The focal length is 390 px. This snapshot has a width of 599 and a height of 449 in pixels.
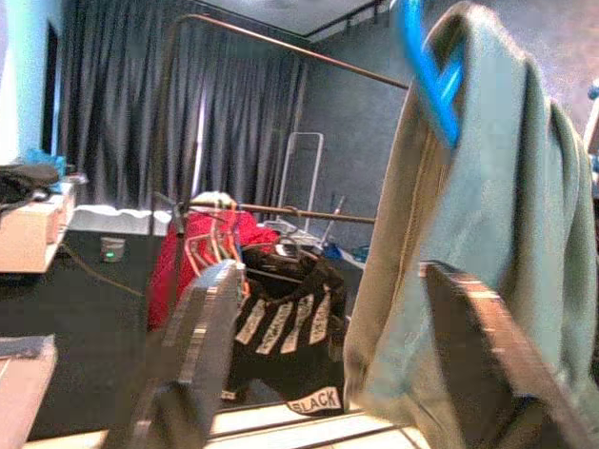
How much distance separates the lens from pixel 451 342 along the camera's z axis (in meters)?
0.087

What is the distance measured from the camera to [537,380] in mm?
66

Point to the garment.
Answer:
[489, 216]

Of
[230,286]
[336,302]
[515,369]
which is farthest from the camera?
[336,302]

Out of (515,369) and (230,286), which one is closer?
(515,369)

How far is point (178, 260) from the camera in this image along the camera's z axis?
33.62 inches

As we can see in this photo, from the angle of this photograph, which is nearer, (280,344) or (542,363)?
(542,363)

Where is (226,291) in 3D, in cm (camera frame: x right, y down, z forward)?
(-1.8, 1.6, 9.2)

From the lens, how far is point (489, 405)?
0.232 feet

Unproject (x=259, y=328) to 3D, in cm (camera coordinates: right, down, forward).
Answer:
(-10.6, 27.5, 101.9)

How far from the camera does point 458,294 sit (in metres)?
0.085

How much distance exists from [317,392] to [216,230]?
0.498 meters

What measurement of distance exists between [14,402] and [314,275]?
726 mm

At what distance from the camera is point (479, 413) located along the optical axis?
0.074 meters

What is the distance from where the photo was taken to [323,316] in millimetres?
978

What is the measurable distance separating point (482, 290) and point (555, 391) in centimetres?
2.3

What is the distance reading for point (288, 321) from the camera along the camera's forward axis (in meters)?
1.006

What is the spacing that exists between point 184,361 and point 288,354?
98.6 cm
